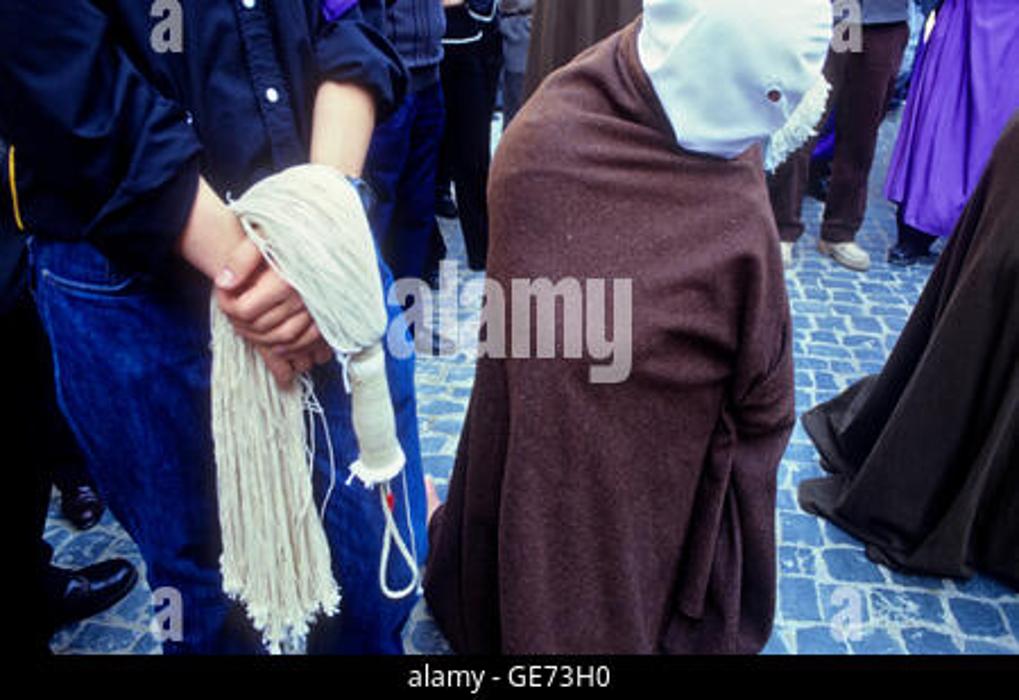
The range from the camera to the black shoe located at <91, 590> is 60.1 inches.
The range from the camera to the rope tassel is 37.8 inches.
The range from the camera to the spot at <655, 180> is 41.6 inches.
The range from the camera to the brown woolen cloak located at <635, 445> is 44.4 inches.
